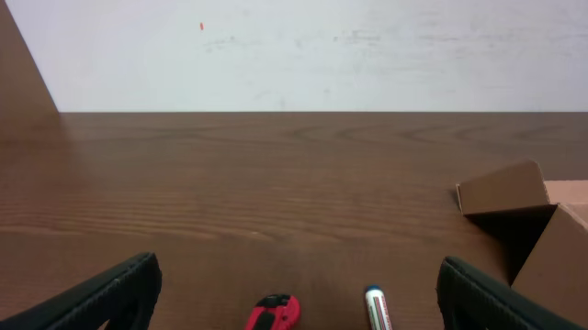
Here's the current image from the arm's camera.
The axial distance from the jaws to the red utility knife near (277, 310) is 0.096m.
The horizontal and vertical correction to target the red utility knife near (277, 310) is 0.016m left and 0.143m down.
